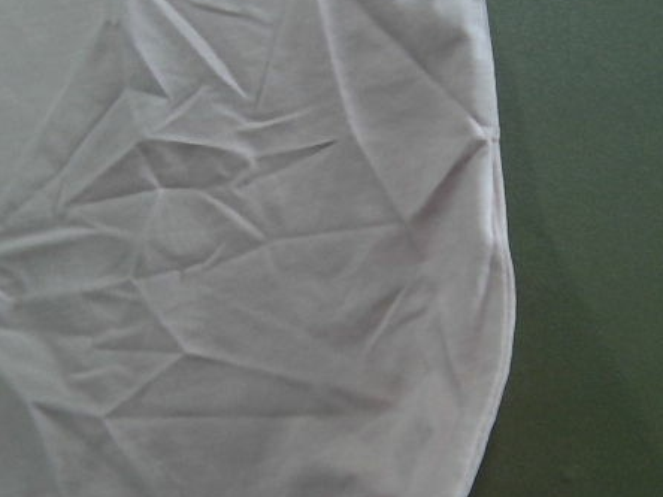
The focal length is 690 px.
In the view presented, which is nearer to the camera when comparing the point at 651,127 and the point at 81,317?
the point at 651,127

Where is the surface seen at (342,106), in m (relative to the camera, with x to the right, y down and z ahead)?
(0.003, -0.043, 0.207)

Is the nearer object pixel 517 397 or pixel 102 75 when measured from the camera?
pixel 517 397

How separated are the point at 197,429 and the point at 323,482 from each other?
0.132ft

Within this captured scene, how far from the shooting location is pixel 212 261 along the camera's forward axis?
0.209 metres

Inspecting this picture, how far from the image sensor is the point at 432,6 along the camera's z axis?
205mm

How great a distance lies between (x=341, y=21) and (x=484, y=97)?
4.9cm

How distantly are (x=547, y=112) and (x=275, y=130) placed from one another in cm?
8.0

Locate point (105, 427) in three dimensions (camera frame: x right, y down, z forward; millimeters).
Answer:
(-68, 54, 210)

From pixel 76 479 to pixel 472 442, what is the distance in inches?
4.66

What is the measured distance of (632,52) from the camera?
0.195 metres

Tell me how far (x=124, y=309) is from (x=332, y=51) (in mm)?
101

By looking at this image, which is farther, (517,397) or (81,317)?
(81,317)

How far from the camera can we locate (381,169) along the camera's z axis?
0.203 m

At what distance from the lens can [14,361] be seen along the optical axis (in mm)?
217

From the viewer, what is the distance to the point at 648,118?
7.57 inches

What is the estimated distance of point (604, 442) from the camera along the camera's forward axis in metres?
0.186

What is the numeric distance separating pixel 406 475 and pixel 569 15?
0.140 metres

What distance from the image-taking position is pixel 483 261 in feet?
0.638

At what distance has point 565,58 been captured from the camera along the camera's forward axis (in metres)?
0.198

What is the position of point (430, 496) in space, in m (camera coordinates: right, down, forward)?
(0.027, 0.067, 0.185)
